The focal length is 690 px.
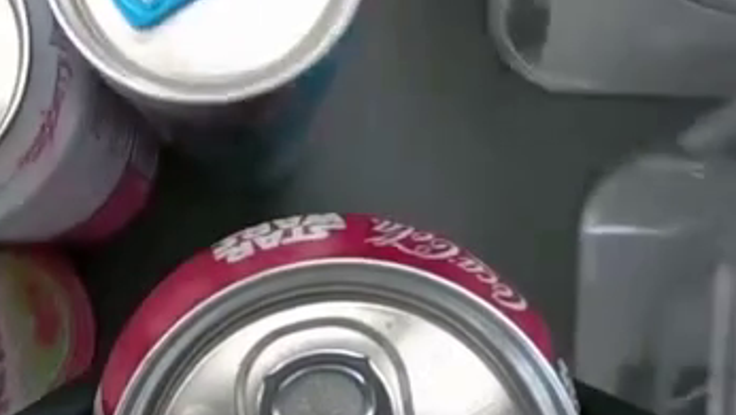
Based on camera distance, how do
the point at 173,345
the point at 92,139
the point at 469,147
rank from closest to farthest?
1. the point at 173,345
2. the point at 92,139
3. the point at 469,147

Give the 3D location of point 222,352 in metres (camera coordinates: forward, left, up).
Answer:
(0.074, 0.016, -0.016)

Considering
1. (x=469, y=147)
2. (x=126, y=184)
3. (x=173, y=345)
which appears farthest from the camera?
(x=469, y=147)

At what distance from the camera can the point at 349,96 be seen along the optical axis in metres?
0.248

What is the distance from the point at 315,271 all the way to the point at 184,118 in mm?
58

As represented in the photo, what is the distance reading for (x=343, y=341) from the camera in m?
0.077

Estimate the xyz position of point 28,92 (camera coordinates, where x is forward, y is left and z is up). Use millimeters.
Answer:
(118, 61, 21)

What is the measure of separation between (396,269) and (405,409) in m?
0.016

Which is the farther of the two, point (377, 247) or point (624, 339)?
point (624, 339)

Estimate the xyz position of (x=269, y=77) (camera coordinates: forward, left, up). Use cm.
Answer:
(11.1, 1.6, 2.1)

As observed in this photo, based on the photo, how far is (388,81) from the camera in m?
0.251

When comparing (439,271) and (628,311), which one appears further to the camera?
(628,311)

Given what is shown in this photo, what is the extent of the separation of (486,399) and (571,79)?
0.656 feet

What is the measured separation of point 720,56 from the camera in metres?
0.267

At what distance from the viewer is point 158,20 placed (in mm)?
109

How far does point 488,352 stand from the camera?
0.079 metres

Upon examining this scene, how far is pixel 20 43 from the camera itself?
0.385ft

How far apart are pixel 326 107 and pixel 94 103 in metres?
0.119

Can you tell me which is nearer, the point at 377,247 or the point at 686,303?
the point at 377,247

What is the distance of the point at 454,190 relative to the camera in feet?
0.822

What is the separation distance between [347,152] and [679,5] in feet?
0.417

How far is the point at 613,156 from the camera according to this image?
0.259m

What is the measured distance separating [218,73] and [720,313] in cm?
21.7
